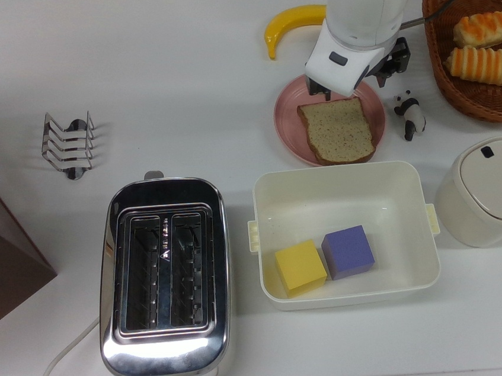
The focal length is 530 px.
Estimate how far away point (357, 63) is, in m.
0.606
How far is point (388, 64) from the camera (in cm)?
77.1
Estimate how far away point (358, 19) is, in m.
0.541
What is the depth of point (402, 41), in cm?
72.2
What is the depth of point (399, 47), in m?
0.721
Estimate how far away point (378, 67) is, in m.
0.685
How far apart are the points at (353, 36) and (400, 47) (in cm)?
16.1
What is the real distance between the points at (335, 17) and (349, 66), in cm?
6.0
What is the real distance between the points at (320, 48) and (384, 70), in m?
0.173
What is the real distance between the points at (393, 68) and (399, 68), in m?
0.010
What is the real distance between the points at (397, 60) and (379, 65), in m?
0.065
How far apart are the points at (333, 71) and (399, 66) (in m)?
0.178
